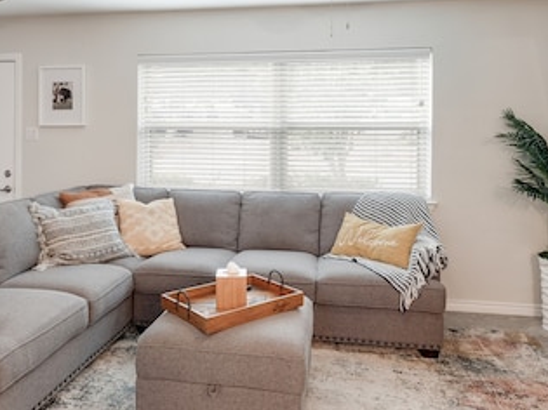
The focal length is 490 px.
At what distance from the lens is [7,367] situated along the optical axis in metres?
2.04

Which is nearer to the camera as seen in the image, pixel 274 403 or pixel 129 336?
pixel 274 403

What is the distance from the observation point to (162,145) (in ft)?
14.4

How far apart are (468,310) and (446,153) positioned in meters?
1.26

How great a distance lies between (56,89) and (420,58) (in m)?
3.28

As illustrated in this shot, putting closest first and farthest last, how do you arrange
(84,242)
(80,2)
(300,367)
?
(300,367), (84,242), (80,2)

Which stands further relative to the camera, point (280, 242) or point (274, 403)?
point (280, 242)

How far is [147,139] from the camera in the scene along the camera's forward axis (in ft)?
14.5

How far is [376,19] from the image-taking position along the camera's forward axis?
13.0ft

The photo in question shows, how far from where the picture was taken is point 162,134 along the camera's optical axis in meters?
4.38

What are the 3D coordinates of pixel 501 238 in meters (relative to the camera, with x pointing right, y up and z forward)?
(1.79, -0.24, 4.04)

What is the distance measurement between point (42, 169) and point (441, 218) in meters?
3.59

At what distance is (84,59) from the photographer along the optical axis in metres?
4.36

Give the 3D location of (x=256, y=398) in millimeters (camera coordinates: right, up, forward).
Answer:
(-80, -794, 2168)

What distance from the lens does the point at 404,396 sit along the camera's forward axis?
2725mm

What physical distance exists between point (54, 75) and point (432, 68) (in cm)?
338

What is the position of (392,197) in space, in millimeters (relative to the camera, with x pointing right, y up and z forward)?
(884, 78, 3778)

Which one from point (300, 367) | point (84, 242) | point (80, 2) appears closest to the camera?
point (300, 367)

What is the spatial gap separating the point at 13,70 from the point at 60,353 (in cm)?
313

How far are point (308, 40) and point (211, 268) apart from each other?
2108 mm

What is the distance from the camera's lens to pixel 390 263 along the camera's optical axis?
3344 mm

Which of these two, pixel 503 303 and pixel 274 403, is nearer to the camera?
pixel 274 403

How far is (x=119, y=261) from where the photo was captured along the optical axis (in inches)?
133
